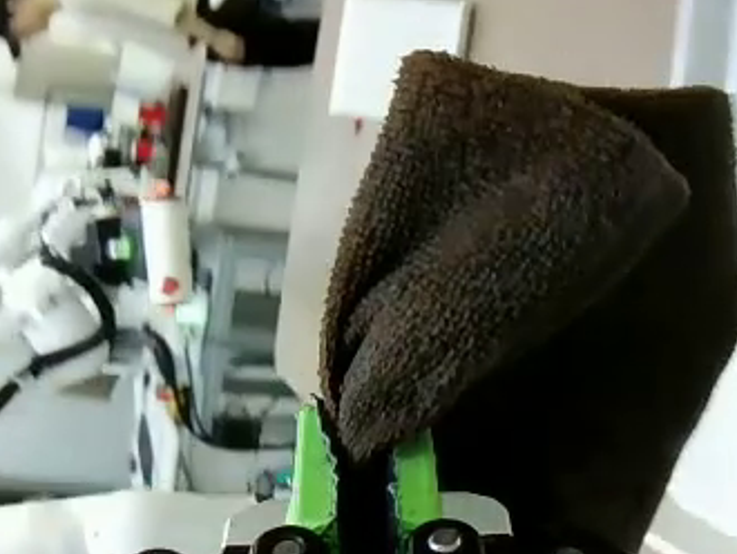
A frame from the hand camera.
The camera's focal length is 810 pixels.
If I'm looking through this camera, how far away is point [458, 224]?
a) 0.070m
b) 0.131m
b
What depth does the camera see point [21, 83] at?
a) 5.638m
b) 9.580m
a
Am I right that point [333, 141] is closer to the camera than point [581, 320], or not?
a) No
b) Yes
a
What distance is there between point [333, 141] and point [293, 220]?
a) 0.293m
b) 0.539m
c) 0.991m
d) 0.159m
d
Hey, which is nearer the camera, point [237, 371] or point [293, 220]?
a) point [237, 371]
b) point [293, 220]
b
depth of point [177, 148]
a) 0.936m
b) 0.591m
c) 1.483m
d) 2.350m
d
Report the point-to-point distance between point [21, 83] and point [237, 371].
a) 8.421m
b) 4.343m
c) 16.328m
b
